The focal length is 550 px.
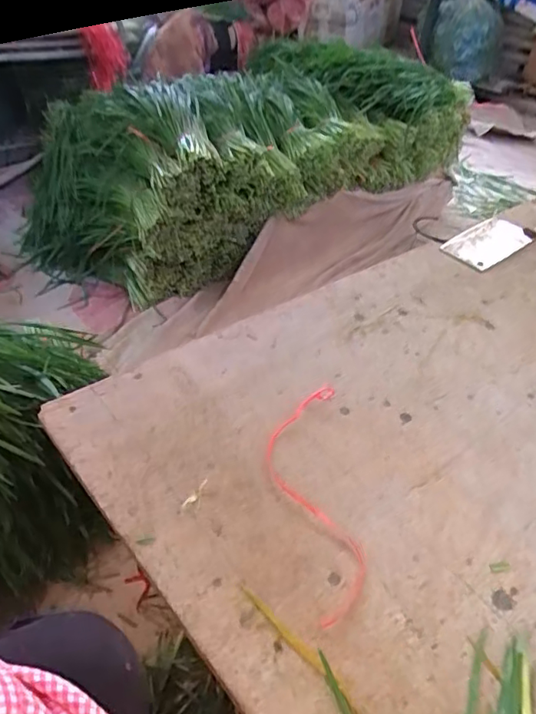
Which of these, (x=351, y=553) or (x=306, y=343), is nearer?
(x=351, y=553)

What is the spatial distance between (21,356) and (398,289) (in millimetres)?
544

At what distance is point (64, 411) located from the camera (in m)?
0.568

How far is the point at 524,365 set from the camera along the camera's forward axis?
69.6 centimetres

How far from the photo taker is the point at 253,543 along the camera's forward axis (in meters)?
0.479

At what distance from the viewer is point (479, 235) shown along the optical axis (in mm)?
948

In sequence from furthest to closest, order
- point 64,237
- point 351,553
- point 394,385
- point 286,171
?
1. point 64,237
2. point 286,171
3. point 394,385
4. point 351,553

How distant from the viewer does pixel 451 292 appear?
0.815 meters

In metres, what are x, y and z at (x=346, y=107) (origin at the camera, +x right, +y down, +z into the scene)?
(0.206, -0.651, 1.433)

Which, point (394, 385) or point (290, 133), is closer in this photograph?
point (394, 385)

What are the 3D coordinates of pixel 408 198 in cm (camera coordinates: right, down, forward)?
(40.5, -45.6, 157.9)

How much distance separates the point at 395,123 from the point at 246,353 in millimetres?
1047

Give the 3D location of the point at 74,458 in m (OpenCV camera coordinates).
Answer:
(-0.186, 0.098, 0.527)

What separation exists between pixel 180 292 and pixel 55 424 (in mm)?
849

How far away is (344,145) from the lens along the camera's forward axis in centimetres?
134.3

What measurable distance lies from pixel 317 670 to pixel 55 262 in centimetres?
120.9

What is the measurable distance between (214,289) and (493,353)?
874 mm

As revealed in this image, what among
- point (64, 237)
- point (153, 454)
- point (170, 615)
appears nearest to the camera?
point (153, 454)

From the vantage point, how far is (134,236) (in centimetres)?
122.8

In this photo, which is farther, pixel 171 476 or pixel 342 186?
pixel 342 186

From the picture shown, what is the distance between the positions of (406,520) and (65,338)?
609 millimetres

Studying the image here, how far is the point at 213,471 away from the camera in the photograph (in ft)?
1.741

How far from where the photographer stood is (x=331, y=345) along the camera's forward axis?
2.289 feet
